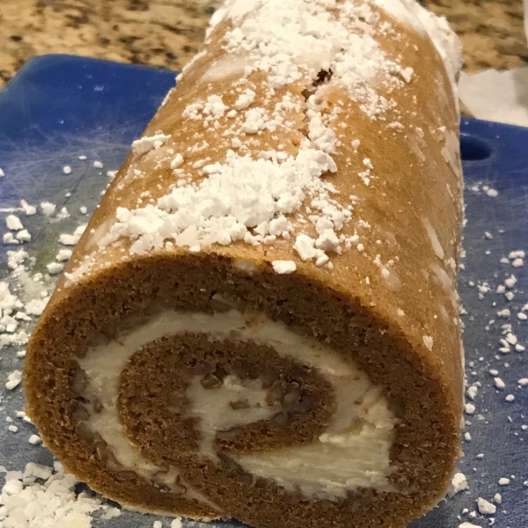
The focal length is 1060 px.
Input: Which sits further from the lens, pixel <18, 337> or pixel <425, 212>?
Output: Pixel <18, 337>.
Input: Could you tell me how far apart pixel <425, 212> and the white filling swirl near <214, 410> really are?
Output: 5.5 cm.
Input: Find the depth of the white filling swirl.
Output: 20.2 cm.
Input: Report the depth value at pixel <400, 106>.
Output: 21.9 cm.
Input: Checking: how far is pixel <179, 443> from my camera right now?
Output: 20.8 cm.
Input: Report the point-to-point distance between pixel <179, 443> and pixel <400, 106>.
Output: 8.2 cm.
